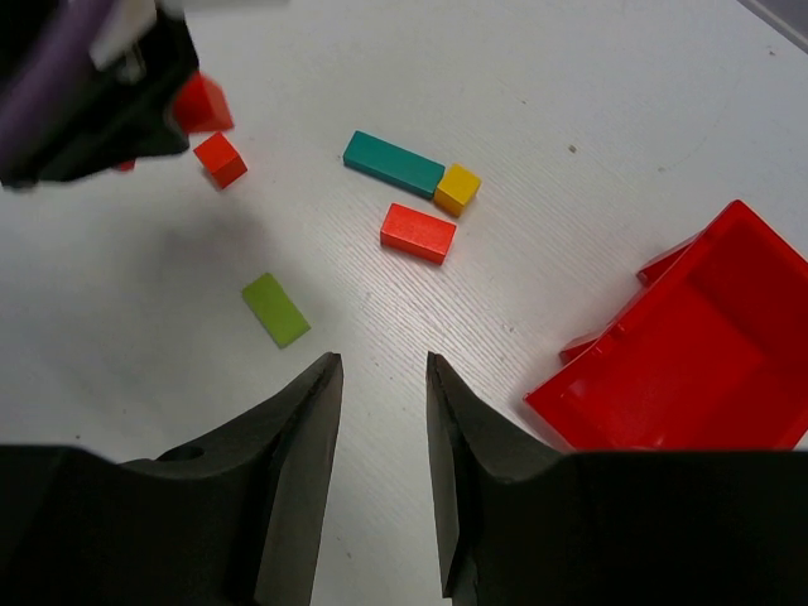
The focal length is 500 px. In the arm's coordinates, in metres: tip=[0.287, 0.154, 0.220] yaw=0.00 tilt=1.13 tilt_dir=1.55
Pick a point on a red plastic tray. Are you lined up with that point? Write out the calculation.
Red plastic tray: at (700, 365)
Where the gripper would land if lowered vertically: (384, 403)
Error right in the picture ≈ 0.232 m
Error up in the picture ≈ 0.029 m
Picture right, in the arm's axes = (cos(yaw), sin(yaw)) = (cos(0.00), sin(0.00)) = (1.000, 0.000)
Picture up, in the arm's axes = (-sin(yaw), cos(yaw)) = (0.000, 1.000)
Move = error right × picture right + error up × picture up = 0.232 × (1.000, 0.000) + 0.029 × (0.000, 1.000) = (0.232, 0.029) m
Target = tip + move = (0.287, 0.154) + (0.232, 0.029) = (0.519, 0.183) m
Length of the move = √(0.232² + 0.029²) = 0.234 m
Lined up (within 0.02 m)? 0.234 ≥ 0.02, so no
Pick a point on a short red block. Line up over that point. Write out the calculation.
Short red block: at (217, 154)
Where the gripper would land if lowered vertically: (384, 403)
Error right in the picture ≈ -0.124 m
Error up in the picture ≈ 0.175 m
Picture right, in the arm's axes = (cos(yaw), sin(yaw)) = (cos(0.00), sin(0.00)) = (1.000, 0.000)
Picture up, in the arm's axes = (-sin(yaw), cos(yaw)) = (0.000, 1.000)
Move = error right × picture right + error up × picture up = -0.124 × (1.000, 0.000) + 0.175 × (0.000, 1.000) = (-0.124, 0.175) m
Target = tip + move = (0.287, 0.154) + (-0.124, 0.175) = (0.163, 0.329) m
Length of the move = √((-0.124)² + 0.175²) = 0.214 m
Already lined up (within 0.02 m)? 0.214 ≥ 0.02, so no
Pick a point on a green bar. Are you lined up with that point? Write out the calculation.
Green bar: at (369, 154)
Where the gripper would land if lowered vertically: (384, 403)
Error right in the picture ≈ -0.015 m
Error up in the picture ≈ 0.186 m
Picture right, in the arm's axes = (cos(yaw), sin(yaw)) = (cos(0.00), sin(0.00)) = (1.000, 0.000)
Picture up, in the arm's axes = (-sin(yaw), cos(yaw)) = (0.000, 1.000)
Move = error right × picture right + error up × picture up = -0.015 × (1.000, 0.000) + 0.186 × (0.000, 1.000) = (-0.015, 0.186) m
Target = tip + move = (0.287, 0.154) + (-0.015, 0.186) = (0.272, 0.340) m
Length of the move = √((-0.015)² + 0.186²) = 0.187 m
Lined up (within 0.02 m)? 0.187 ≥ 0.02, so no
